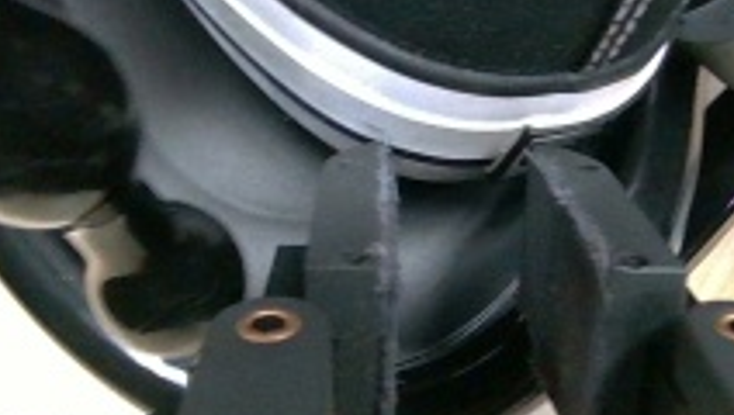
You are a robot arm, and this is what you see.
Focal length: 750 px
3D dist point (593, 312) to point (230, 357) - 1.4 inches
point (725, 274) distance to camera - 8.9 inches
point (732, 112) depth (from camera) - 9.5 inches
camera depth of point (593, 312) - 3.0 inches
